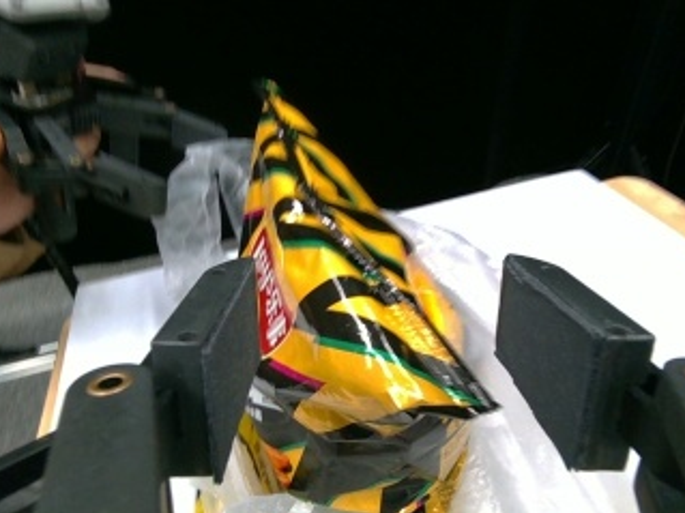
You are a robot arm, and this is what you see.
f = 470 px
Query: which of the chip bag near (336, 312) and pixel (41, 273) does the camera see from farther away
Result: The more distant is pixel (41, 273).
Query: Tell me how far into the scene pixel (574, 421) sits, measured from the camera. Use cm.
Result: Around 7.5 centimeters.
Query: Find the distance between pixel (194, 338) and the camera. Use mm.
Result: Roughly 70 millimeters.
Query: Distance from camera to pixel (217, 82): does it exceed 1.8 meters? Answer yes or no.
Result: No.
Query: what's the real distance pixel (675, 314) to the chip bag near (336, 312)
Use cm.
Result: Somewhere around 31.7 centimeters.
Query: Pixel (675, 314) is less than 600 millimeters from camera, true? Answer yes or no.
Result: Yes.
